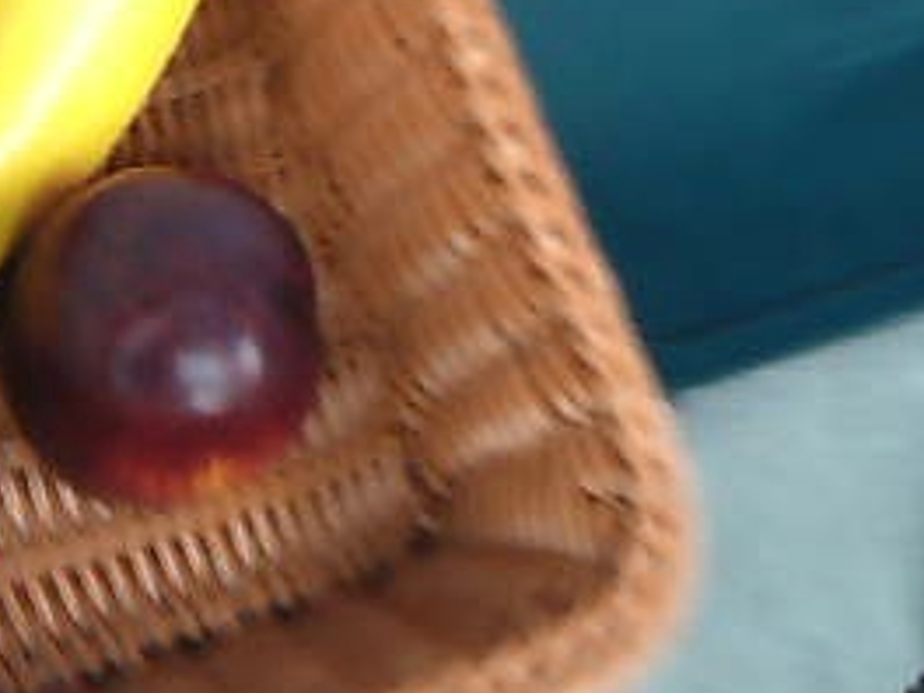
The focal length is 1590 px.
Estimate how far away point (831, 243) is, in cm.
38.2
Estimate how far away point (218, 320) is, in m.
0.28
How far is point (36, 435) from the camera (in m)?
0.29
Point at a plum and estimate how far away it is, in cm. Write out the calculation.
Location: (162, 337)
Opposite edges: (106, 176), (213, 480)
Apparent span = sqrt((213 - 106)**2 + (480 - 176)**2) = 322 px
Physical span ~ 5.7 cm
Distance = focal length * physical span / apparent span = 1590 * 5.7 / 322 = 28.1 cm
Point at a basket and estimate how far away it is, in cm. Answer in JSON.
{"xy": [467, 523], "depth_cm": 32.5}
